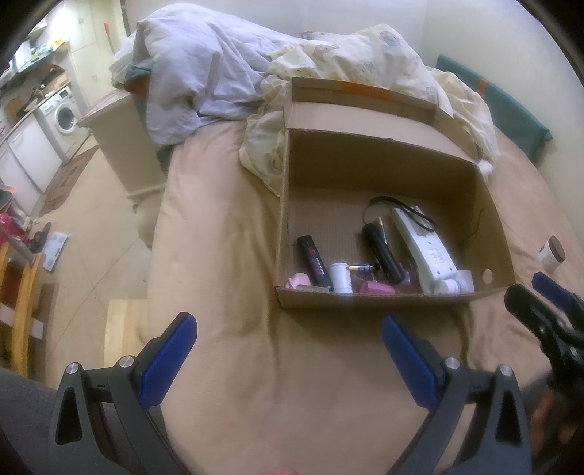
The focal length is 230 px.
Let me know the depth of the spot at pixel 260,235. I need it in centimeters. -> Around 29.4 cm.
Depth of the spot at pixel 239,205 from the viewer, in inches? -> Depth: 12.6 in.
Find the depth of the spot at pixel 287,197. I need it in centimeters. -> It's about 22.5 cm away.
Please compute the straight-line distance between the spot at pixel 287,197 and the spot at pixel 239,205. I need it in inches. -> 4.7 in
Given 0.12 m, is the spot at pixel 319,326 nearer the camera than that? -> No
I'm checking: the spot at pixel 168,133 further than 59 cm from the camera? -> No
